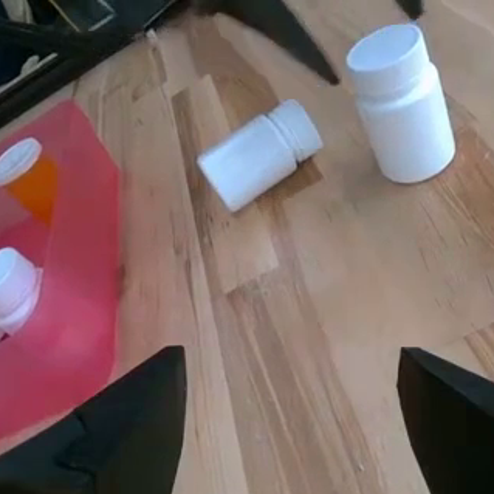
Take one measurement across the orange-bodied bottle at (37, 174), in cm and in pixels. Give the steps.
Actual size ≈ 3.9 cm
Edges: (17, 199), (50, 159)
Size in pixels = sqrt((50 - 17)^2 + (199 - 159)^2) = 52 px
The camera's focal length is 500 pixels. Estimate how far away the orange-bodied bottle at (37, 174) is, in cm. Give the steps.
Depth = focal length * actual size / size in pixels = 500 * 3.9 / 52 = 37.5 cm
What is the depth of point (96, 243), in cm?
32.9
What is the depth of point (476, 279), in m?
0.216
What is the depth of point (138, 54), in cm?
61.1
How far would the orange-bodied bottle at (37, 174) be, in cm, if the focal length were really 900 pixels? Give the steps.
Depth = focal length * actual size / size in pixels = 900 * 3.9 / 52 = 67.5 cm
